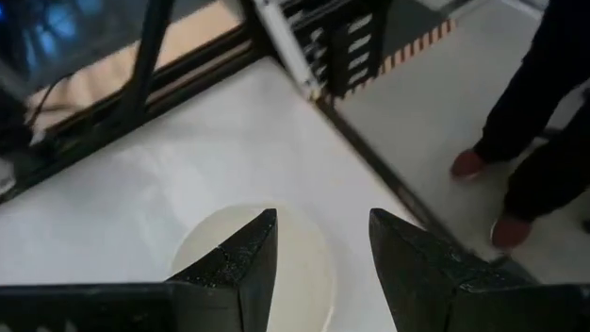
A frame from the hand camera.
**Tell me which of the spot at [507, 20] and the spot at [108, 273] sits nearer to the lens.**
the spot at [108, 273]

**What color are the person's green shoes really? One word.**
Red

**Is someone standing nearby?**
Yes, a person's legs and feet are visible on the right.

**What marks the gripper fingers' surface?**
The black fingers have small light specks on them.

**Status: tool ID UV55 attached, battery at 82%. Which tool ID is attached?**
The attached tool ID is UV55.

